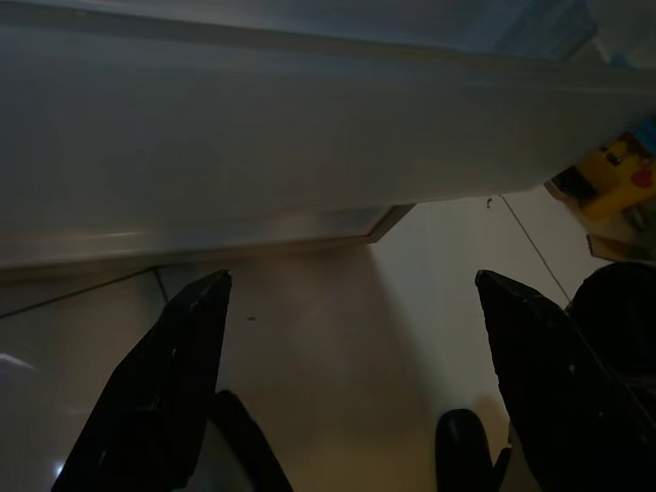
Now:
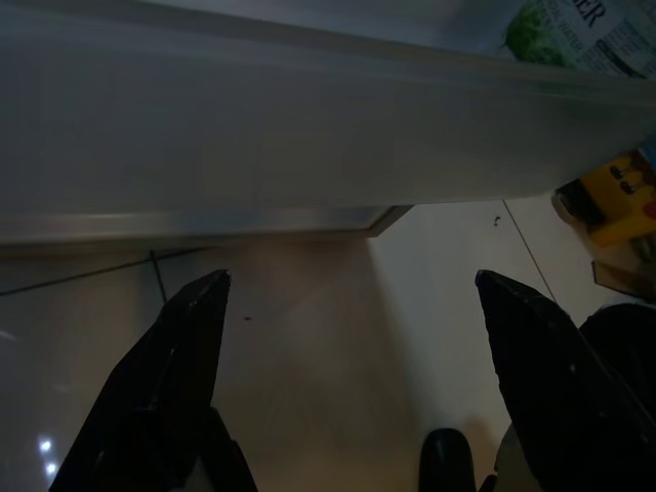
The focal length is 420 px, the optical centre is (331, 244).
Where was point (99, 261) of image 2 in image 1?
[102, 276]
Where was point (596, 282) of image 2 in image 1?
[592, 254]
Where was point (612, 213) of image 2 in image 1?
[601, 186]
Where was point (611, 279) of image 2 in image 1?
[607, 250]
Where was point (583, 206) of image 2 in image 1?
[573, 182]
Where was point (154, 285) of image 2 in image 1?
[157, 295]
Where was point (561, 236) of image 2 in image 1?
[553, 213]
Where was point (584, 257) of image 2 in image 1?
[579, 232]
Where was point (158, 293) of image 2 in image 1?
[162, 303]
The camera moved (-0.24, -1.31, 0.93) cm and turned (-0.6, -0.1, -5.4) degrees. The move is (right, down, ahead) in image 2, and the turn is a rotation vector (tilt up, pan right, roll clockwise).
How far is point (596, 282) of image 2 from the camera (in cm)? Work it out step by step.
Same point in image 1: (592, 254)
Lens distortion: small
Without the rotation = (592, 254) rotated by (0.6, 0.1, 5.4) degrees = (591, 274)
Shift in y = 274 − 282 = -8 px, too small to triangulate
Estimated depth ≈ 82.9 cm
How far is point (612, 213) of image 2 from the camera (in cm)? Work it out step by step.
Same point in image 1: (601, 186)
Lens distortion: small
Without the rotation = (601, 186) rotated by (0.6, 0.1, 5.4) degrees = (607, 207)
Shift in y = 207 − 213 = -6 px, too small to triangulate
Estimated depth ≈ 83.4 cm
